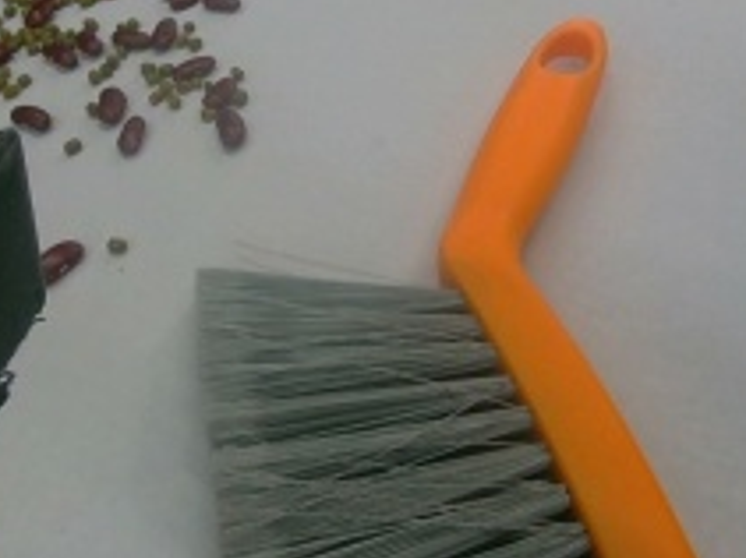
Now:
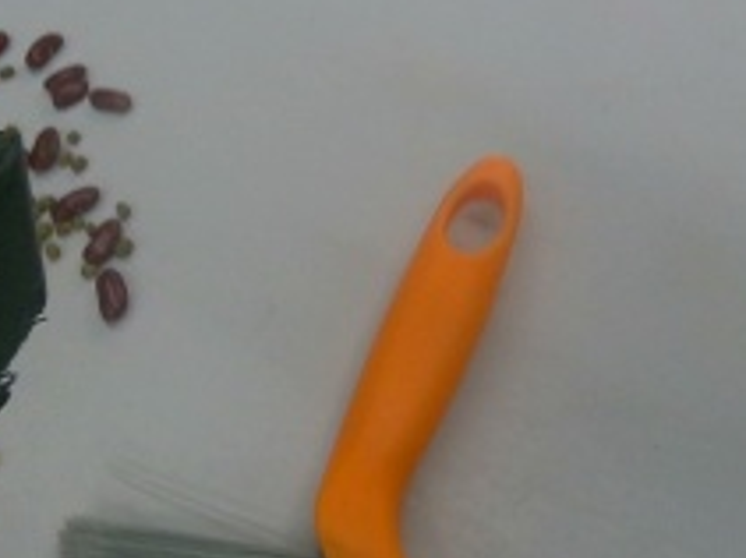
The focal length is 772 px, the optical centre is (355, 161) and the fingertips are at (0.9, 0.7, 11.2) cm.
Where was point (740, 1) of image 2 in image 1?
out of view
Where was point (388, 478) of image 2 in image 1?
[512, 224]
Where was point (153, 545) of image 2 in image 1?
[286, 287]
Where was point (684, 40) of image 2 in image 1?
out of view
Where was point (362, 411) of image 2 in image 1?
[479, 184]
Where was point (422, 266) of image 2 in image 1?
[524, 84]
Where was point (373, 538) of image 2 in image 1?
[502, 263]
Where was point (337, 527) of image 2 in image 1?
[466, 258]
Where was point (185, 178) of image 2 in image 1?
[292, 52]
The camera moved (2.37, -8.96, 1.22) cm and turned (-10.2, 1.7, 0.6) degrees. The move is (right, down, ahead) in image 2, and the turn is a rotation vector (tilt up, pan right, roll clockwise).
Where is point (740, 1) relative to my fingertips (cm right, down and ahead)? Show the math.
In image 1: out of view, so can't triangulate
Depth by eye: about 28.5 cm
Right of the camera = (x - centre x) * depth / focal length = (740 - 355) * 28.5 / 772 = 14.2 cm
Down from the camera = (y - centre y) * depth / focal length = (1 - 161) * 28.5 / 772 = -5.9 cm
From the fingertips = (right, down, depth) - fingertips = (14.2, -5.9, 28.5) - (0.9, 0.7, 11.2) = (13.3, -6.6, 17.3) cm
Between the fingers? no
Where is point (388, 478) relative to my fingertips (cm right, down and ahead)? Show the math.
In image 1: (512, 224)
Lens distortion: small
Corrected for the turn = (512, 224) rotated by (10.2, -1.7, -0.6) degrees = (488, 85)
Disparity in y = 85 - 478 = -393 px
Pixels from centre = 85 - 161 = -76 px
Depth = (focal length * move down - pixels from centre * move ahead) / disparity = (772 * (-8.96) - (-76) * 1.22) / (-393) = (-6917.12 - (-92.72)) / (-393) = -6824.4 / (-393) = 17.4 cm
Right of the camera = (x - centre x) * depth / focal length = (388 - 355) * 17.4 / 772 = 0.7 cm
Down from the camera = (y - centre y) * depth / focal length = (478 - 161) * 17.4 / 772 = 7.1 cm
From the fingertips = (right, down, depth) - fingertips = (0.7, 7.1, 17.4) - (0.9, 0.7, 11.2) = (-0.2, 6.4, 6.2) cm
Between the fingers? no
